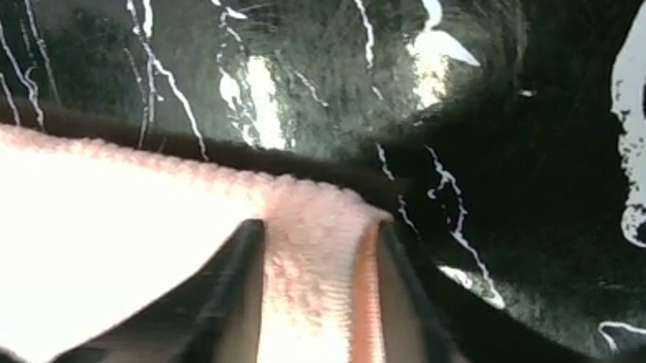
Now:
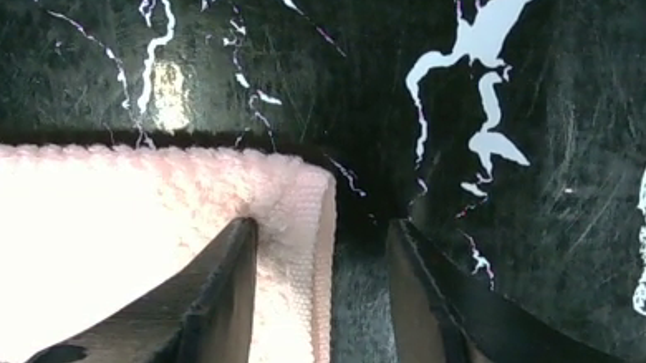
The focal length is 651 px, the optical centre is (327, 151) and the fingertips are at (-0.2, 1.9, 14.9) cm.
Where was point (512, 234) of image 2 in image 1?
[473, 145]
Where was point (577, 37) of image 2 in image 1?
out of view
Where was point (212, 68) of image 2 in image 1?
out of view
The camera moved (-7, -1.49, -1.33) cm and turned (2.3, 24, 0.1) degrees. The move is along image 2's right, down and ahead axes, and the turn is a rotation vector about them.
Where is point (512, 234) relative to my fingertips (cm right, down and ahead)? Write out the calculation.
Match in image 1: (473, 145)
Lens distortion: small
With the camera's turn undone = (473, 145) rotated by (-2.3, -24, -0.1) degrees = (196, 171)
Parallax in x = 196 - 512 = -316 px
Pixels from centre = 196 - 327 = -131 px
Depth = (focal length * move right - pixels from centre * move ahead) / parallax = (651 * (-7) - (-131) * (-1.33)) / (-316) = (-4557 - 174.23) / (-316) = -4731.23 / (-316) = 15.0 cm
Right of the camera = (x - centre x) * depth / focal length = (512 - 327) * 15.0 / 651 = 4.3 cm
Down from the camera = (y - centre y) * depth / focal length = (234 - 151) * 15.0 / 651 = 1.9 cm
From the fingertips = (right, down, depth) - fingertips = (4.3, 1.9, 15.0) - (-0.2, 1.9, 14.9) = (4.5, 0.0, 0.1) cm
Would the fingertips close on that exact spot? maybe
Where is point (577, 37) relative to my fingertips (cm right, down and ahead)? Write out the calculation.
Match in image 1: out of view, so can't triangulate
Depth by eye: about 13.5 cm
Right of the camera = (x - centre x) * depth / focal length = (577 - 327) * 13.5 / 651 = 5.2 cm
Down from the camera = (y - centre y) * depth / focal length = (37 - 151) * 13.5 / 651 = -2.4 cm
From the fingertips = (right, down, depth) - fingertips = (5.2, -2.4, 13.5) - (-0.2, 1.9, 14.9) = (5.4, -4.3, -1.4) cm
Would the fingertips close on that exact spot? no
